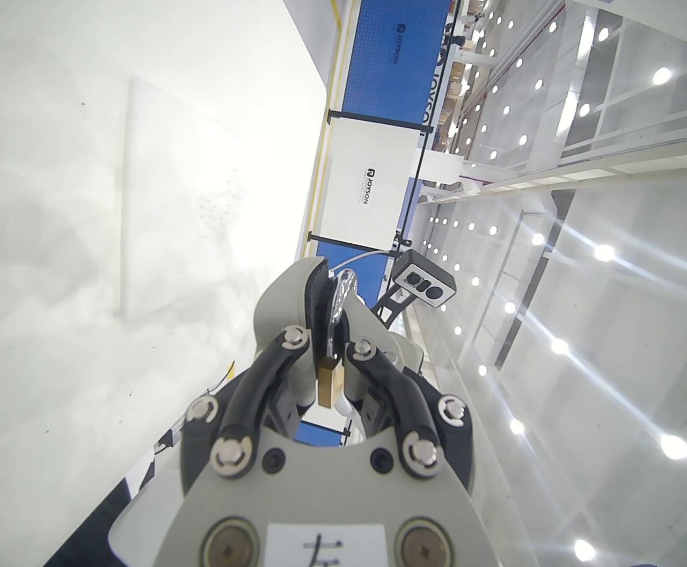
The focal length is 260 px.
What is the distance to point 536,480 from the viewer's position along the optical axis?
3596 mm

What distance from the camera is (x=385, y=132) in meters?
2.812

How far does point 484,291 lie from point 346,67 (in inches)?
186.28

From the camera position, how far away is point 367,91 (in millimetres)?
2746

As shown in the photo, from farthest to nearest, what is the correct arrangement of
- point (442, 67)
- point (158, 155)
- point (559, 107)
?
point (559, 107) → point (442, 67) → point (158, 155)

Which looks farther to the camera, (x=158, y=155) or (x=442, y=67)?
(x=442, y=67)

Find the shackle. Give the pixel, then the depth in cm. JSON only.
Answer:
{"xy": [344, 287], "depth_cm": 11.8}

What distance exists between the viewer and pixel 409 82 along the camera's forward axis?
263.5 cm

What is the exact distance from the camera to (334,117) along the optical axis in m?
2.902

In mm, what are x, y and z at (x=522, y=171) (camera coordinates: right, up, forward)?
(3363, 1999, 4407)

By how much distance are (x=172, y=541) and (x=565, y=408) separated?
16.864ft

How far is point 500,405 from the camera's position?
443.5 cm

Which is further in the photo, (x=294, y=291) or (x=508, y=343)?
(x=508, y=343)

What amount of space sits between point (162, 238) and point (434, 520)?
29.0 cm

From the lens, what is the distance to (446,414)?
0.075 m

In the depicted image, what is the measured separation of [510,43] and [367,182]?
4.629m

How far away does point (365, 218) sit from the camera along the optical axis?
10.214 ft

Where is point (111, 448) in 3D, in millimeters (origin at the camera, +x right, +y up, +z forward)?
(-235, -174, 253)
